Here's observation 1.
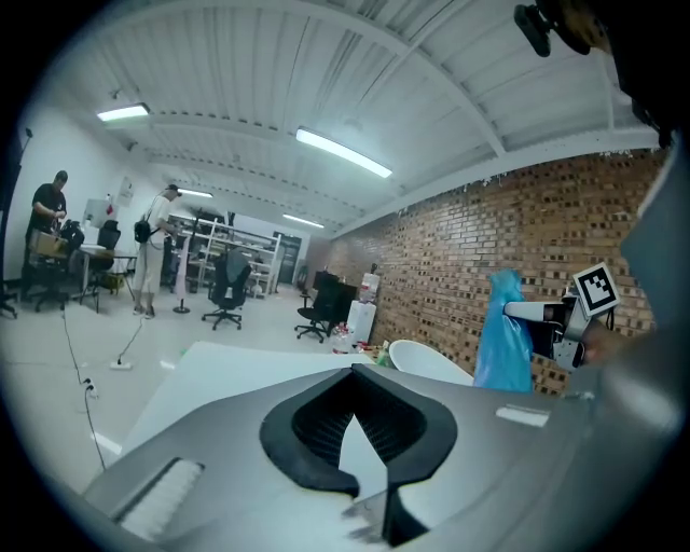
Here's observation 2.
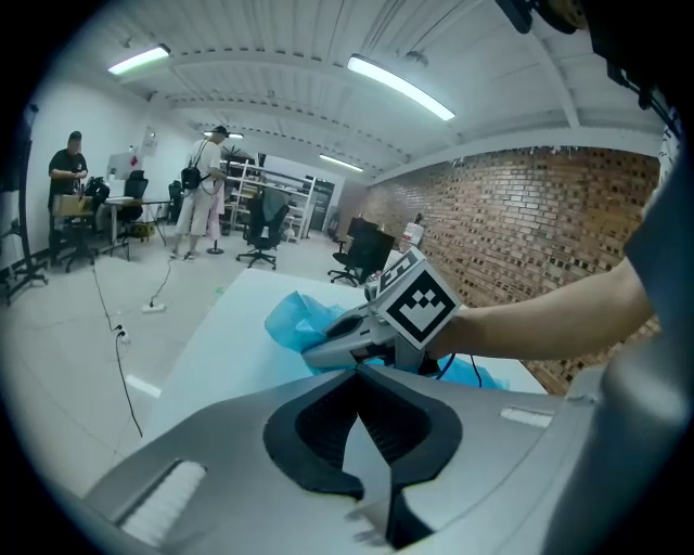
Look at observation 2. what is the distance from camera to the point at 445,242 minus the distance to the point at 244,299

1.47 m.

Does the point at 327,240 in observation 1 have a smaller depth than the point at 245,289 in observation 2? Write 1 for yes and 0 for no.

0

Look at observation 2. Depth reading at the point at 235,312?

0.32 m.

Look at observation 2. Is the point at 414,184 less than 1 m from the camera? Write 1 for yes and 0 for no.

0

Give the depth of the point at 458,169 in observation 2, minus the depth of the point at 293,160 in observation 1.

-0.57 m.

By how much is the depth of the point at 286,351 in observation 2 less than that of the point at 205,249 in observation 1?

3.21 m.

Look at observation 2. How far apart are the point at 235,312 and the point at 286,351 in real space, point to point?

0.15 m.

